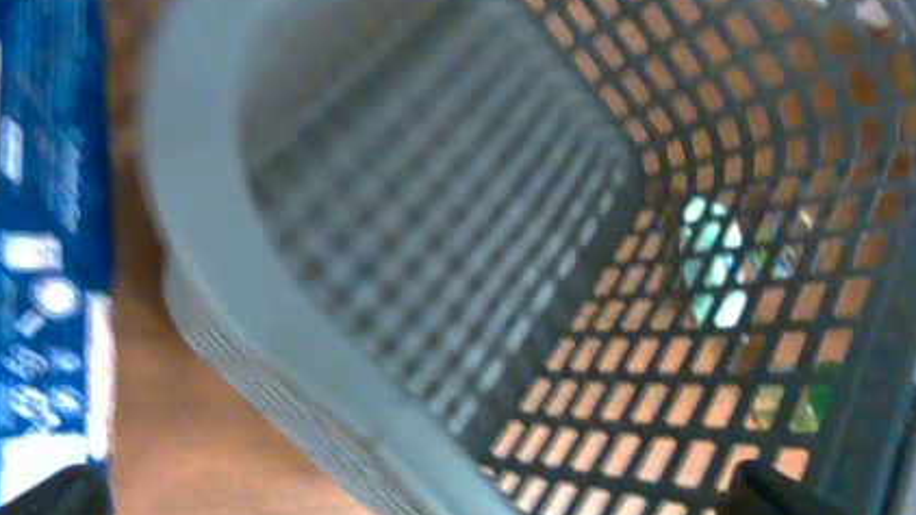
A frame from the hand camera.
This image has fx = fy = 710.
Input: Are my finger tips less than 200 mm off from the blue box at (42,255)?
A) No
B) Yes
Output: A
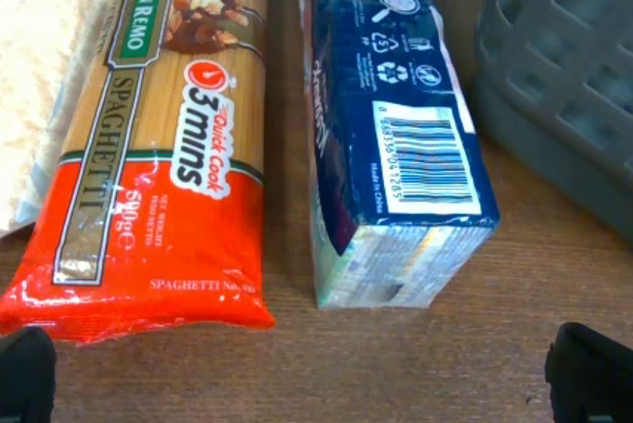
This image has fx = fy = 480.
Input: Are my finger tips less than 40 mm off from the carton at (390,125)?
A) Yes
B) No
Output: B
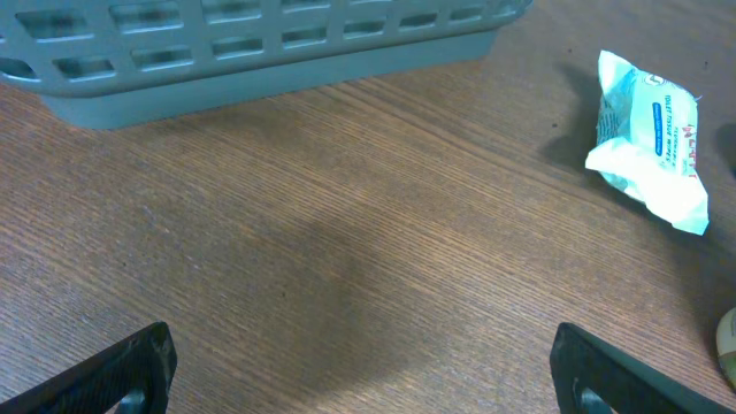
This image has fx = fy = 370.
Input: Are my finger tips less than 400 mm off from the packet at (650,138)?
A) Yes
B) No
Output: A
